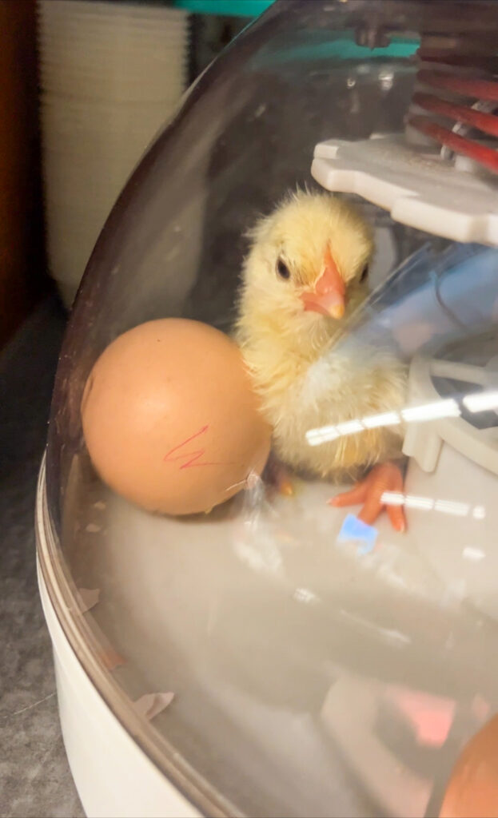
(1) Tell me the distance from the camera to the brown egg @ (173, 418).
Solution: 25 cm
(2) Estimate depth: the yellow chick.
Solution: 27 cm
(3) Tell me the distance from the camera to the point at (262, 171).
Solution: 30 cm
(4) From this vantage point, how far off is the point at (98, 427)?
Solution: 26 cm
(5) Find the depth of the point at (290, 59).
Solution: 28 cm
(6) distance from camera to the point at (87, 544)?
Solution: 26 cm
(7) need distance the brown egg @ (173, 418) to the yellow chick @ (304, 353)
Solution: 4 cm
